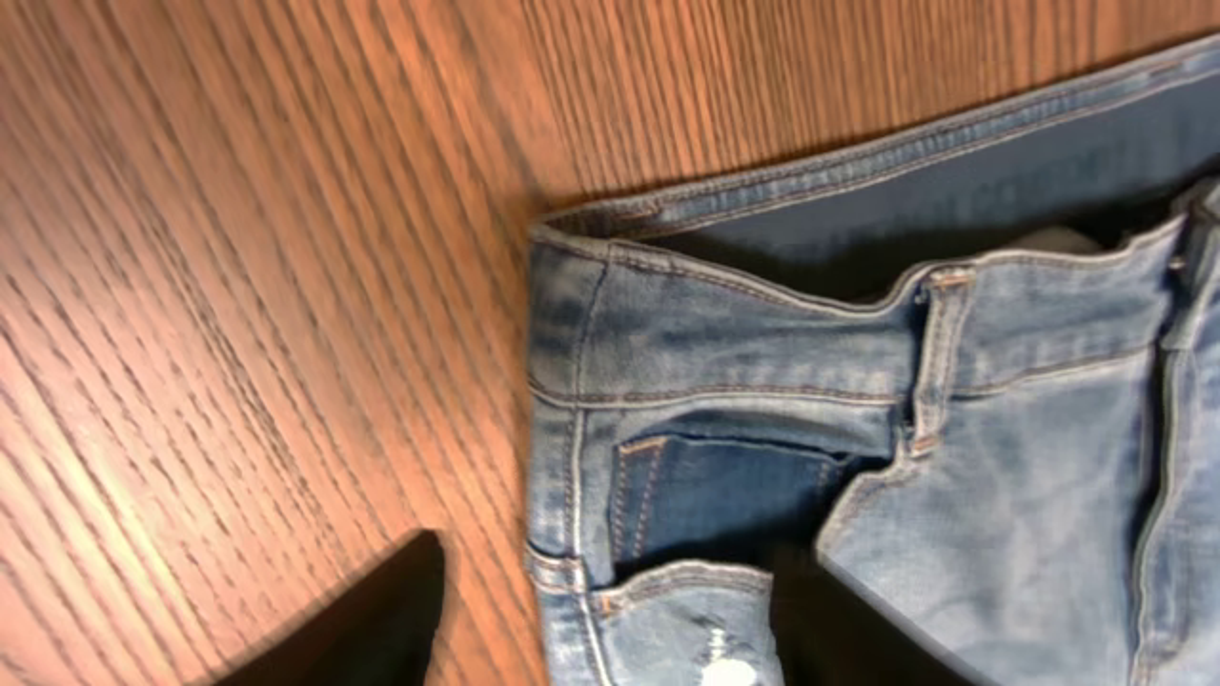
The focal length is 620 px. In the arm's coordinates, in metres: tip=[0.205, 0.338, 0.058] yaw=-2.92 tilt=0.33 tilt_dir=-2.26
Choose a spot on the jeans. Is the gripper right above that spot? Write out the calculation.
Jeans: pixel (904, 393)
Where the gripper would land: (540, 413)
Offset right in the image ≈ 0.102 m
Offset up in the image ≈ 0.001 m
Image right, in the arm's axes = (cos(yaw), sin(yaw)) = (cos(-2.92), sin(-2.92)) = (-0.976, -0.220)
Image up, in the arm's axes = (-sin(yaw), cos(yaw)) = (0.220, -0.976)
Move = offset right × image right + offset up × image up = 0.102 × (-0.976, -0.220) + 0.001 × (0.220, -0.976) = (-0.099, -0.023) m
Target = tip + move = (0.205, 0.338) + (-0.099, -0.023) = (0.106, 0.315) m
Distance to move = √((-0.099)² + (-0.023)²) = 0.102 m
Lined up (within 0.02 m)? 0.102 ≥ 0.02, so no
